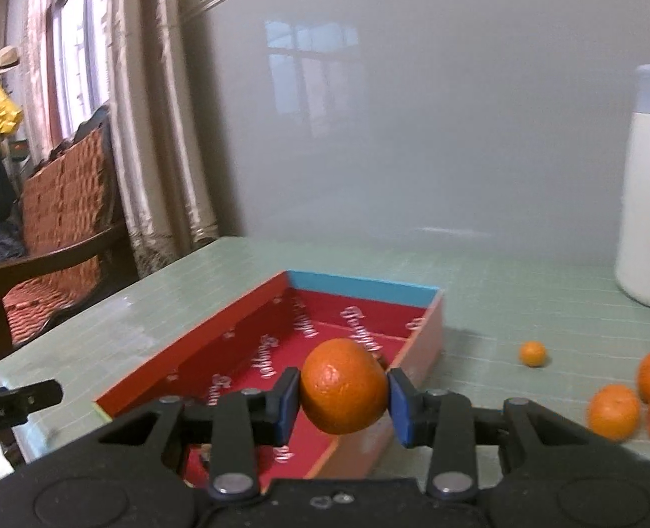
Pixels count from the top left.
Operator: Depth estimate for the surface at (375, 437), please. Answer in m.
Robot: about 0.21 m
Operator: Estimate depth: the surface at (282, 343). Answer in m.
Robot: about 0.36 m
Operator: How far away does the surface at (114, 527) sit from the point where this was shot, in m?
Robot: about 0.04 m
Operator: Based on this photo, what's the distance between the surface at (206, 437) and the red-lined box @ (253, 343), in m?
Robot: about 0.27 m
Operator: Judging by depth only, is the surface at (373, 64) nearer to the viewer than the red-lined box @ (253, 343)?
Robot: no
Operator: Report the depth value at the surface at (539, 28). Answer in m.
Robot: about 0.36 m
